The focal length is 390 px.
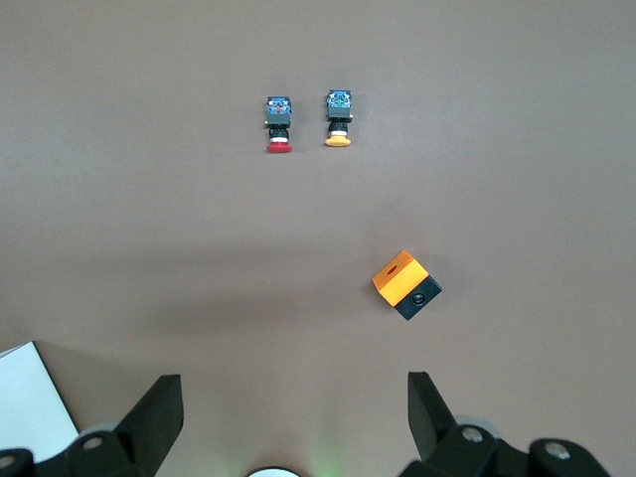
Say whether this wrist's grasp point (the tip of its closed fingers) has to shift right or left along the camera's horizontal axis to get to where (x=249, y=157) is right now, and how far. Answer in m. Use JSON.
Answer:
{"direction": "left", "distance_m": 0.101}

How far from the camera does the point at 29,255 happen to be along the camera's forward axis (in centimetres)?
63.2

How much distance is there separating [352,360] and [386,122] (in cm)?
39.9

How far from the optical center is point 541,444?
0.10 metres

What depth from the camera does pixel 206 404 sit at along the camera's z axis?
0.68 meters

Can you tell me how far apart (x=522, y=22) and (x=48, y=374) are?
3.154 ft

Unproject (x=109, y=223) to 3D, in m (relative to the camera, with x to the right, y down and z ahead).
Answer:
(-0.344, -0.028, 0.625)

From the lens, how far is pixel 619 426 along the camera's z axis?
0.68 meters

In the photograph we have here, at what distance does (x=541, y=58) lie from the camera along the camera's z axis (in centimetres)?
58.3

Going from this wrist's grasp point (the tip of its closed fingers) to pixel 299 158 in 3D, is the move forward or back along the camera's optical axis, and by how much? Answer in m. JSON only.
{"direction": "forward", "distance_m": 0.444}

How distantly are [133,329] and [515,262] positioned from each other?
652 millimetres

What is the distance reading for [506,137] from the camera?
602 millimetres

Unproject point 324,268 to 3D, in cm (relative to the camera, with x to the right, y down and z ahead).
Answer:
(0.7, 4.7, 63.7)

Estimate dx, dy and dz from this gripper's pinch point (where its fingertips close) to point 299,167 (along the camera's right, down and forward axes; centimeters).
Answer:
(-2.2, -17.5, 44.7)

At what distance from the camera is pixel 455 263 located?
63.5 cm

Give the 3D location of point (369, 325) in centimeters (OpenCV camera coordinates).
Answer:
(8.3, 14.5, 65.3)

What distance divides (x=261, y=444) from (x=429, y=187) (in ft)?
1.77

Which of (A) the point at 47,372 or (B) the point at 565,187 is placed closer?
(B) the point at 565,187

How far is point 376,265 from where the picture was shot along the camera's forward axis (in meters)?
0.64

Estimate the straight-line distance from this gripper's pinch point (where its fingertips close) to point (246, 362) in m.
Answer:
0.54

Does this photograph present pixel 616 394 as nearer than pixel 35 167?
No

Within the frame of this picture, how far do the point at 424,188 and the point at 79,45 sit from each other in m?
0.58

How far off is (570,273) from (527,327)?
0.376 feet

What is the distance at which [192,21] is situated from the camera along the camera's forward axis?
57.6cm
